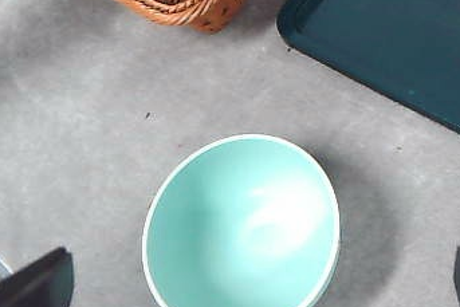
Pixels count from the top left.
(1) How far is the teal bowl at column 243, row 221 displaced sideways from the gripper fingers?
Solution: left 0.014m
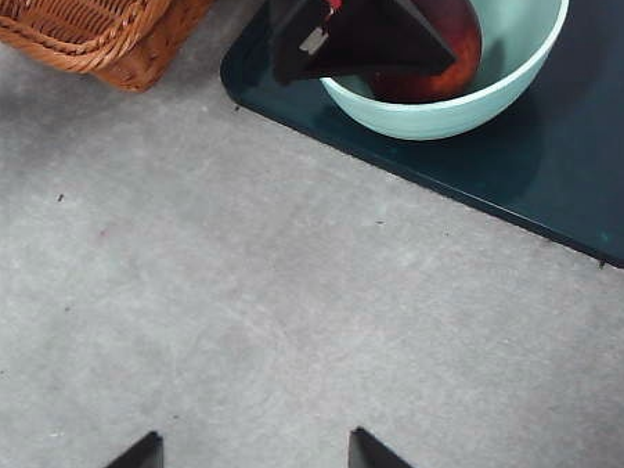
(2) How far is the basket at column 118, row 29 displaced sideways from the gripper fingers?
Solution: left 0.072m
